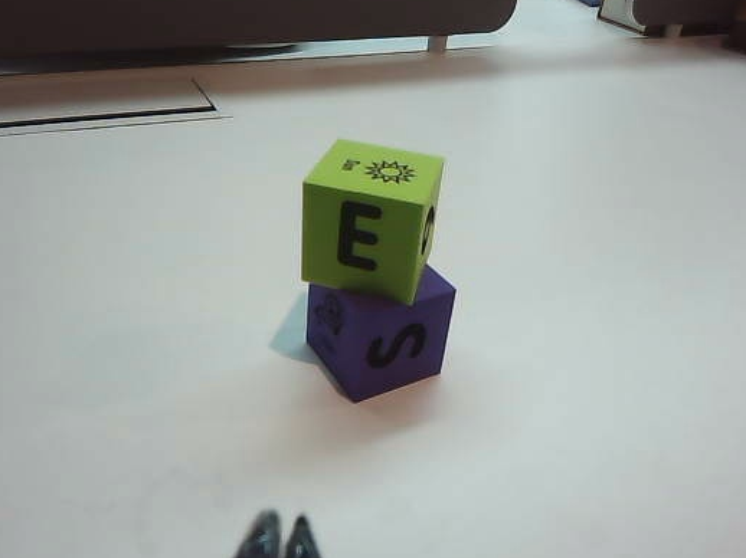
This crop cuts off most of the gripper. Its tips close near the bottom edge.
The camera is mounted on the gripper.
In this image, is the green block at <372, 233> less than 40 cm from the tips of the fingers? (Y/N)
Y
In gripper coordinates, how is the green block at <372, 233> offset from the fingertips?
right: 1.7 cm, then down: 3.5 cm, then forward: 18.0 cm
